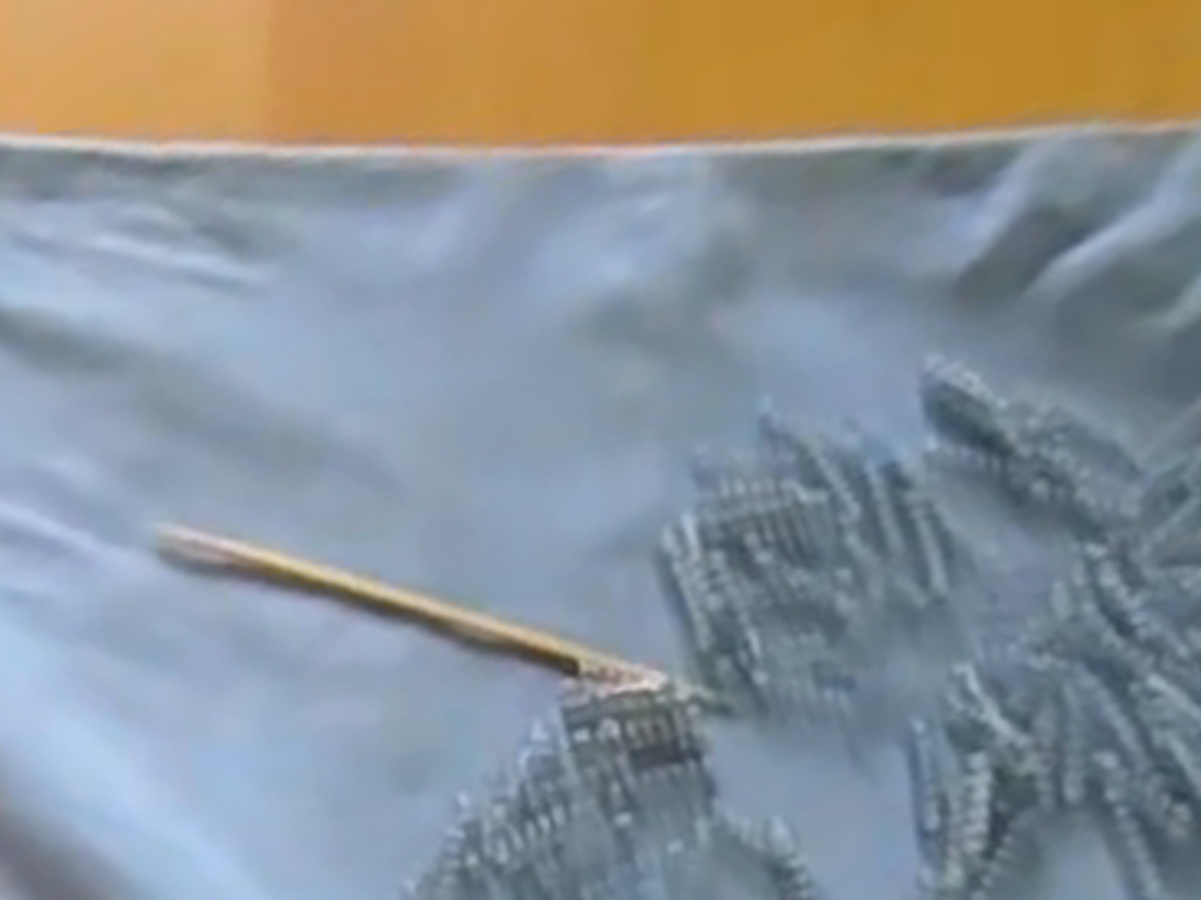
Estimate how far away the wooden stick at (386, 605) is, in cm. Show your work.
Edges: (154, 538), (675, 685)
True size ≈ 5.6 cm
Apparent size = √((675 - 154)² + (685 - 538)²) = 541 px
Focal length ≈ 2460 px
Distance from the camera = focal length × true size / apparent size = 2460 × 5.6 / 541 = 25.5 cm
